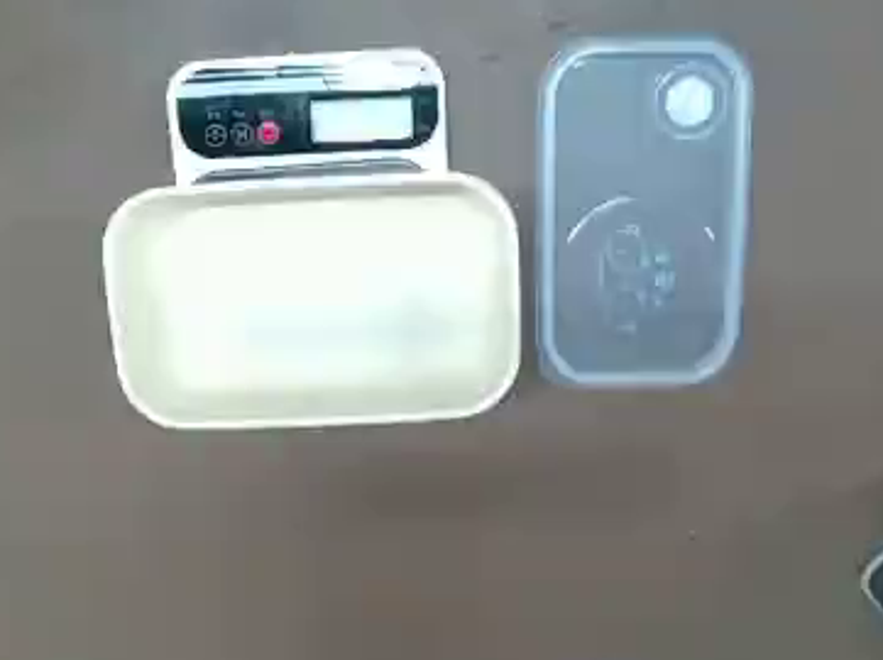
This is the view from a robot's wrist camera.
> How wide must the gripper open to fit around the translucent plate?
4.6 inches.
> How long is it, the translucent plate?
7.6 inches.
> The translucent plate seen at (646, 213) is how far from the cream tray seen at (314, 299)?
7.6 inches.
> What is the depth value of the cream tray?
19.8 inches.
